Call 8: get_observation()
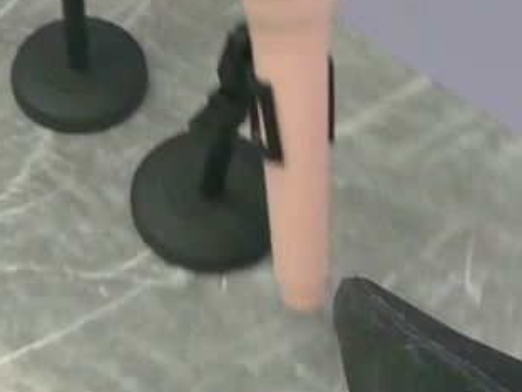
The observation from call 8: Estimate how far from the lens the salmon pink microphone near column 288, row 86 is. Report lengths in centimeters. 34.3 cm
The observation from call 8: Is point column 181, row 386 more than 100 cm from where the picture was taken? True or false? false
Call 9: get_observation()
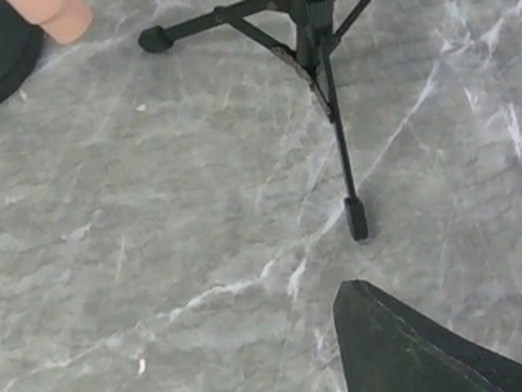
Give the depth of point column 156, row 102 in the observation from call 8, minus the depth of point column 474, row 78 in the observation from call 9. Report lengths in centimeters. 14.5 cm
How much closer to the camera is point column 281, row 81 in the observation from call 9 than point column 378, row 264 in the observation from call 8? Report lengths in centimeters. 10.3 cm
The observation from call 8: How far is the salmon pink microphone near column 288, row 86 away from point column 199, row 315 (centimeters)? 21.0 cm
